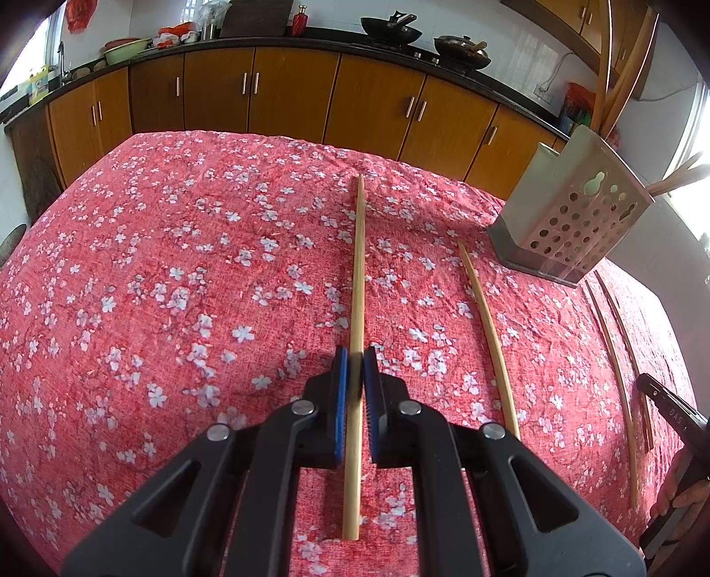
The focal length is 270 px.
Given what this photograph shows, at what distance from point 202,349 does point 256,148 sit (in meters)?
0.222

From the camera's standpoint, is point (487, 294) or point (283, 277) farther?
point (487, 294)

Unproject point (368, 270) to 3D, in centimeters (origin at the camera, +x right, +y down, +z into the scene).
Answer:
(0.9, -1.2, 17.1)

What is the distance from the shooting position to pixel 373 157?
0.283 meters

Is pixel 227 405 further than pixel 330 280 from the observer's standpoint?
No

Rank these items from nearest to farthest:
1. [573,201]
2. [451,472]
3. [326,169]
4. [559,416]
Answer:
[451,472]
[559,416]
[573,201]
[326,169]

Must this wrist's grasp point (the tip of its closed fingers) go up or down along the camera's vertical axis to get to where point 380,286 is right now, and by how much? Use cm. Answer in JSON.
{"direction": "up", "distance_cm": 3.7}

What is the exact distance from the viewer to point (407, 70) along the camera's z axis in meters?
0.870

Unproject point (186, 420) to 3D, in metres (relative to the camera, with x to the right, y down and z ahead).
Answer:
(-0.072, 0.056, 0.091)

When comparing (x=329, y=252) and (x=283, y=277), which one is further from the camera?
(x=329, y=252)

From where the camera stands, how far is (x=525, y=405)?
13.2 centimetres

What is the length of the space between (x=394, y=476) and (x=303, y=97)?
1303 mm

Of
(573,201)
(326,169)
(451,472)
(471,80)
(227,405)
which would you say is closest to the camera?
(451,472)

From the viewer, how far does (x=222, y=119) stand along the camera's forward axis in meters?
1.019

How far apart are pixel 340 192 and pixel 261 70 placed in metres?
1.150

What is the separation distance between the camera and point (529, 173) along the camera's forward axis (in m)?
0.181

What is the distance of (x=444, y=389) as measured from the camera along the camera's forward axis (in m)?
0.130

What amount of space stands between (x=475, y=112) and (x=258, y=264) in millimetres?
1322

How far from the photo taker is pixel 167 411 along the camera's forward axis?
9.1cm

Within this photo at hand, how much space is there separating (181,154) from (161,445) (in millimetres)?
266

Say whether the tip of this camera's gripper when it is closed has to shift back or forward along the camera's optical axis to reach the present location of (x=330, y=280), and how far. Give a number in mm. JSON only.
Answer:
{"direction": "forward", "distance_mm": 28}

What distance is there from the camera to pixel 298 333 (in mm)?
132

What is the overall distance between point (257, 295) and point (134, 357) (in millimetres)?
76

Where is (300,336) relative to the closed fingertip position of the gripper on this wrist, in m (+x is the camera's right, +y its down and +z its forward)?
(-0.026, -0.012, 0.001)

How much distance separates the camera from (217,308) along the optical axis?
12.9 cm

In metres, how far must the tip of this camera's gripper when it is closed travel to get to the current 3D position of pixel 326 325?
0.023

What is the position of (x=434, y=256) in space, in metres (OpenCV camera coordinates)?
(0.060, -0.024, 0.196)
